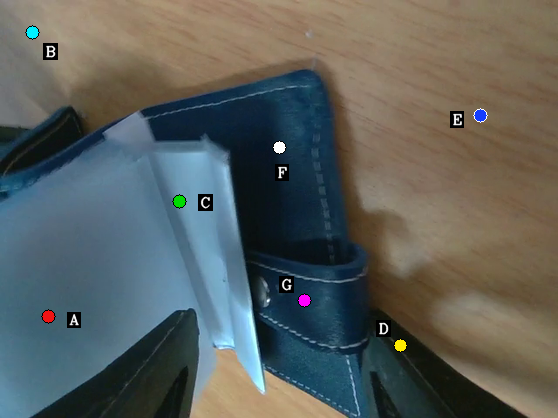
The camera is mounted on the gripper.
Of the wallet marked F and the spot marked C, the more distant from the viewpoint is the spot marked C.
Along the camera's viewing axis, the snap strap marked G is 8.3 cm out.
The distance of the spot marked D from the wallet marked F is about 5.0 cm.
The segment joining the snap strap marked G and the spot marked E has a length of 5.4 cm.
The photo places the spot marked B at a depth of 12.5 cm.
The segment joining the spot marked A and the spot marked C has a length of 4.5 cm.
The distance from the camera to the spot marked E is 5.9 cm.
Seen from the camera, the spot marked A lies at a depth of 8.8 cm.
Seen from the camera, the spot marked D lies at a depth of 6.9 cm.
